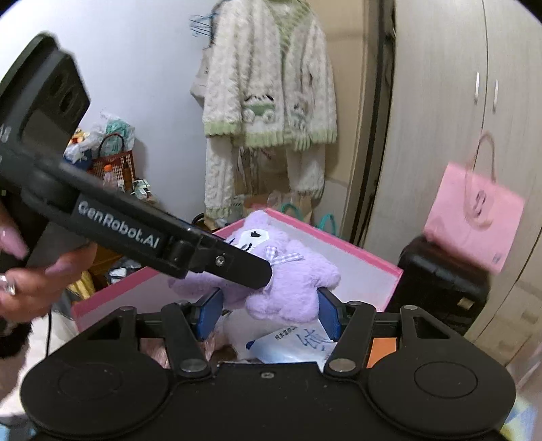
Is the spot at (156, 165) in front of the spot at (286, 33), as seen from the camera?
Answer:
no
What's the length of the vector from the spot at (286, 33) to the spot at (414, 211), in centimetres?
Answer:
That's roughly 83.6 cm.
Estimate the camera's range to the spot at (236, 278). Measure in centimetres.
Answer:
The depth is 13.1 cm.
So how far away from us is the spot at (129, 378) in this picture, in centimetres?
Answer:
The depth is 4.7 cm.
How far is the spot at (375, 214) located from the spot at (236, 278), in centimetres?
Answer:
About 96.6 cm, straight-line.
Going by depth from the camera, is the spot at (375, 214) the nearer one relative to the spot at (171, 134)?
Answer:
yes
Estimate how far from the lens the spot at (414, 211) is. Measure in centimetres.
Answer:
About 84.5 cm.
